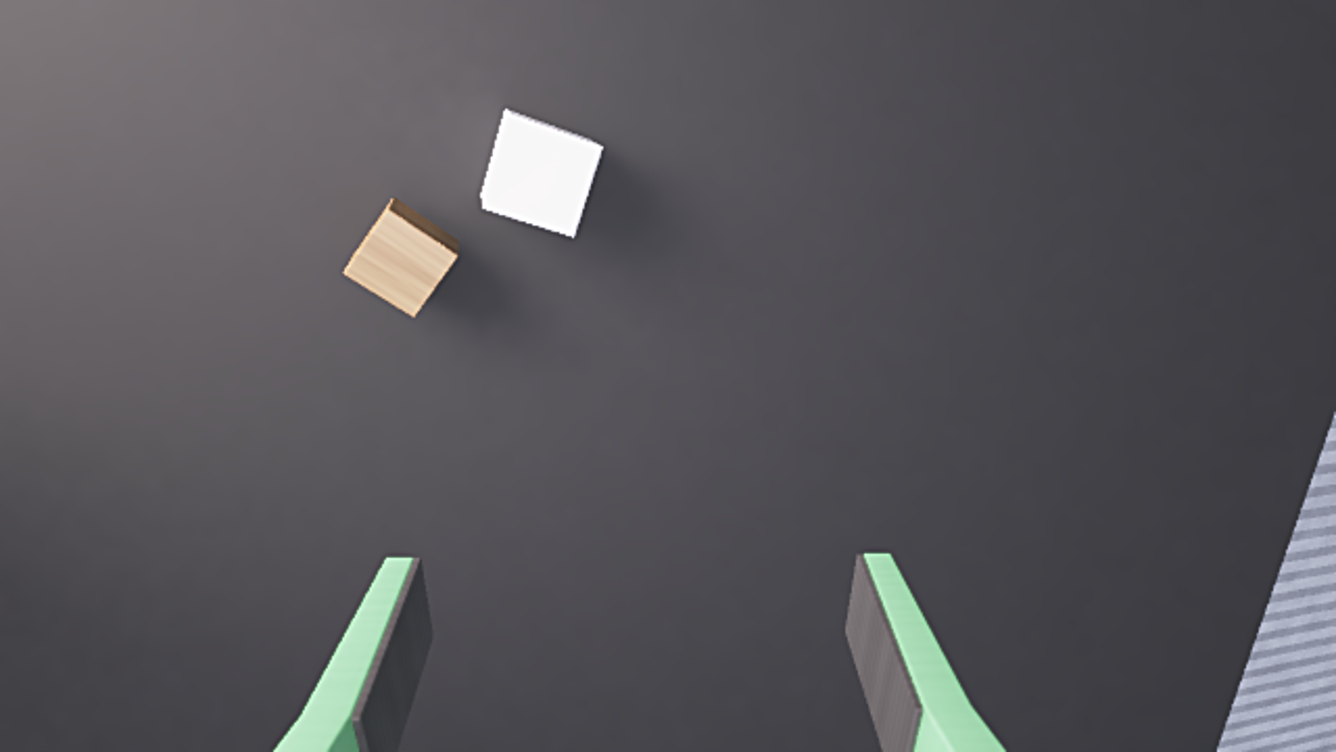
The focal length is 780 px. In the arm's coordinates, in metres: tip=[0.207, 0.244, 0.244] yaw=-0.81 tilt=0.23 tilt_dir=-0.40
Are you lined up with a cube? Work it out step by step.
Cube: pixel (539, 174)
Where the gripper would land: (521, 243)
Gap right in the image: about 0.007 m
Gap up in the image: about 0.036 m
Image right, in the arm's axes = (cos(yaw), sin(yaw)) = (cos(-0.81), sin(-0.81)) = (0.689, -0.724)
Image up, in the arm's axes = (-sin(yaw), cos(yaw)) = (0.724, 0.689)
Move = gap right * image right + gap up * image up = 0.007 * (0.689, -0.724) + 0.036 * (0.724, 0.689) = (0.031, 0.020) m
Goal = tip + move = (0.207, 0.244) + (0.031, 0.020) = (0.238, 0.264) m
Length of the move = sqrt(0.031^2 + 0.020^2) = 0.037 m
Lined up (within 0.02 m)? 0.037 >= 0.02, so no
